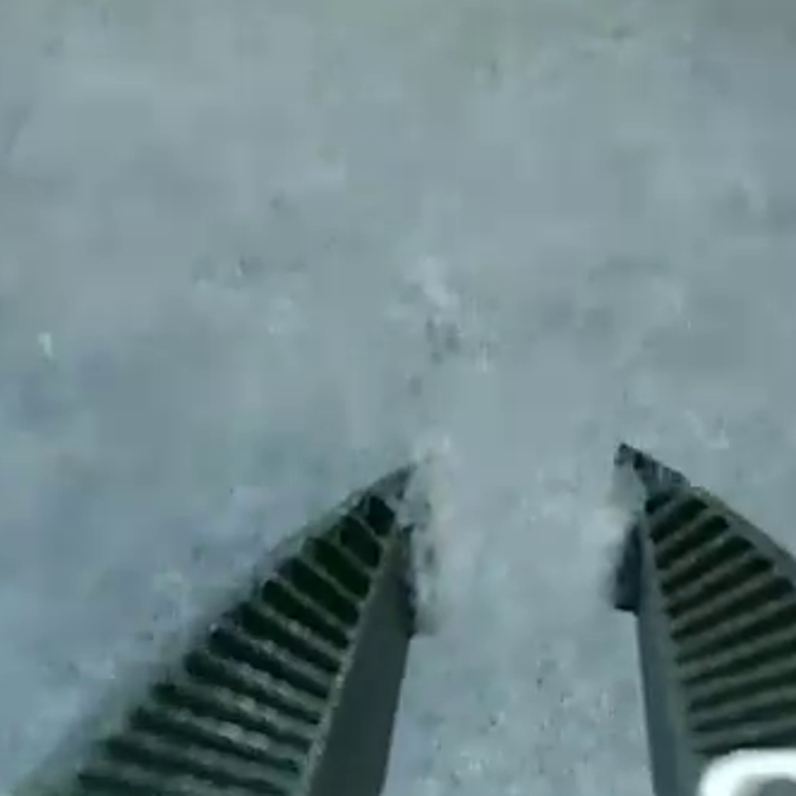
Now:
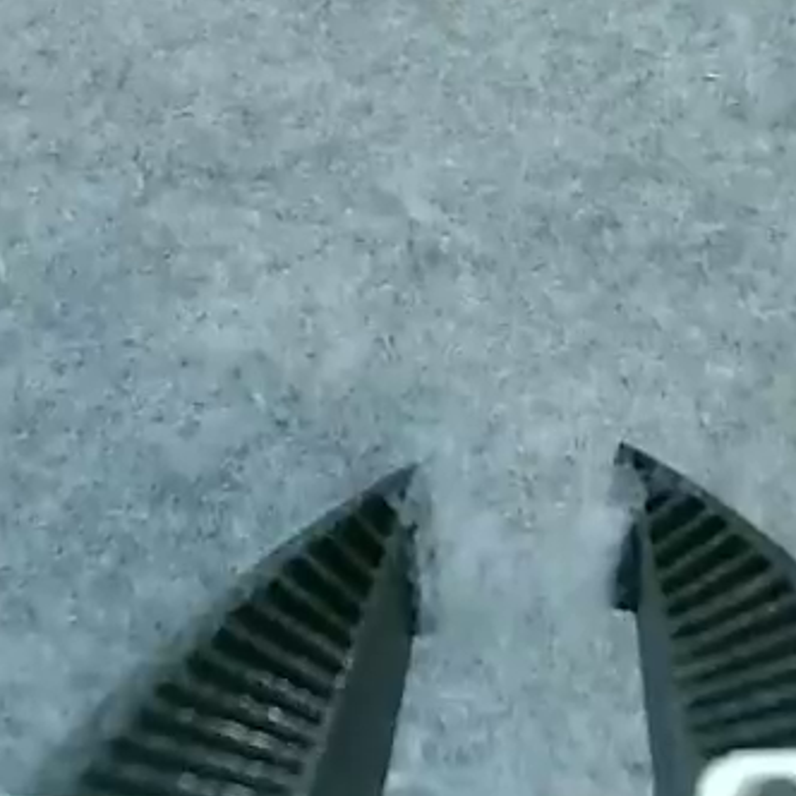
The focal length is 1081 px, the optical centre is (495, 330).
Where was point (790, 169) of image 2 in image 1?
[780, 262]
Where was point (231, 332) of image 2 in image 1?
[259, 404]
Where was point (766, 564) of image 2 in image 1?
on the gripper
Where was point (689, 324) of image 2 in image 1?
[688, 405]
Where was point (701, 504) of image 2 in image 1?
on the gripper
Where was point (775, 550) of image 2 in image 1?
on the gripper
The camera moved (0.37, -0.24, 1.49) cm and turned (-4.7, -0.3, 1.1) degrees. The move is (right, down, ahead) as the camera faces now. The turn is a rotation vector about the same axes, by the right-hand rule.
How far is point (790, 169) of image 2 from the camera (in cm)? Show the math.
In image 1: (780, 262)
Lens distortion: small
With the camera's turn undone = (780, 262) rotated by (4.7, 0.3, -1.1) degrees = (786, 167)
Shift in x = 786 − 790 = -4 px, too small to triangulate
Depth ≈ 21.1 cm
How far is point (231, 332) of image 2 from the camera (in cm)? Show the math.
In image 1: (259, 404)
Lens distortion: small
With the camera's turn undone = (259, 404) rotated by (4.7, 0.3, -1.1) degrees = (266, 320)
Shift in x = 266 − 231 = 35 px
Pixels from centre = 266 − 495 = -229 px
Depth = (focal length × move right − pixels from centre × move ahead) ÷ shift = (1081 × 0.37 − (-229) × 1.49) ÷ 35 = (399.97 − (-341.21)) ÷ 35 = 741.18 ÷ 35 = 21.2 cm
